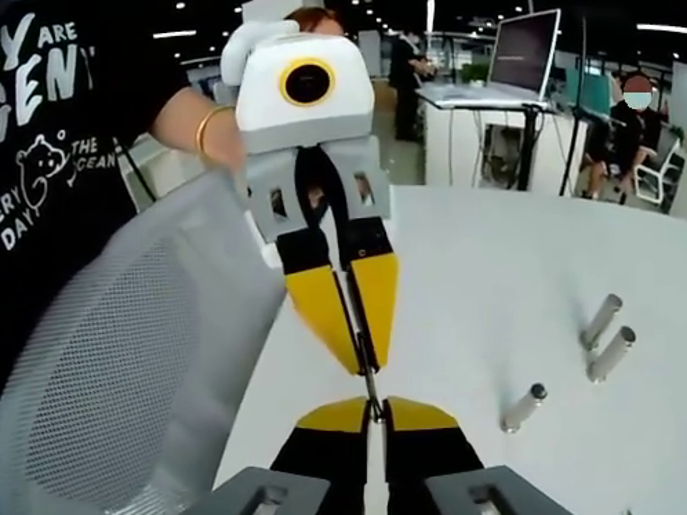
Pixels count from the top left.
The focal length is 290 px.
What depth does the camera see the spot at pixel (202, 405) at? Measure in centimetres. Round it.
Maybe 25 centimetres.
From the camera's point of view, which is nearer: the spot at pixel (249, 343) or the spot at pixel (569, 470)?
The spot at pixel (569, 470) is nearer the lens.
Of the spot at pixel (560, 425) and the spot at pixel (282, 72), which one is farther from the camera?
My answer is the spot at pixel (560, 425).
Is the spot at pixel (455, 55) at a shallower depth than the spot at pixel (185, 307)? True or false?
False
Checking: how far is the spot at pixel (455, 55) from the spot at pixel (185, 307)? Measure in centimetres. Round it.
I'd say 509 centimetres.
